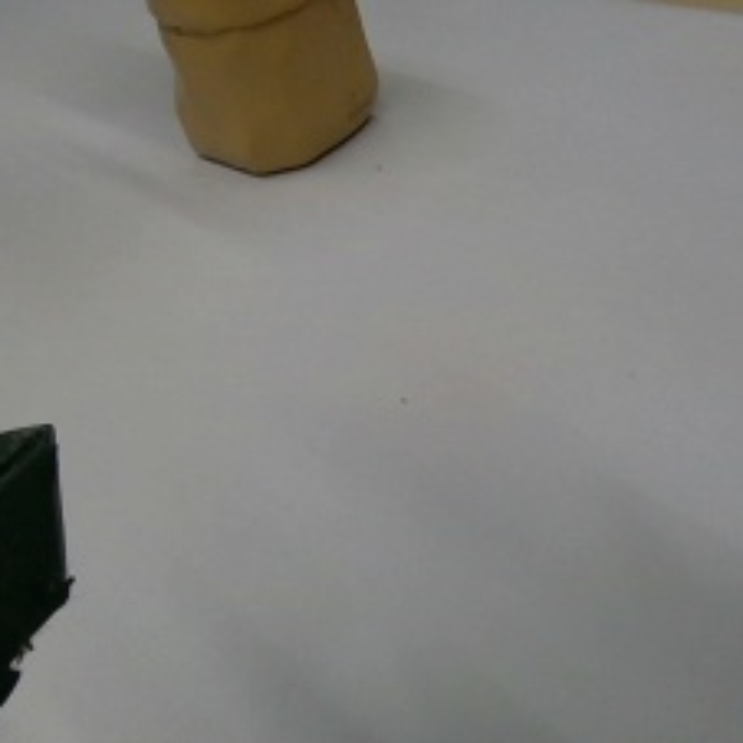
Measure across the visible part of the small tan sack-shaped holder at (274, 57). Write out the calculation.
Actual size: about 8.0 cm
Edges: (179, 87), (376, 87)
Size in pixels = 376 - 179 = 197 px
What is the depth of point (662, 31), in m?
0.33
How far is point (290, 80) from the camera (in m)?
0.26
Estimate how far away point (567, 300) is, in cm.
21.4
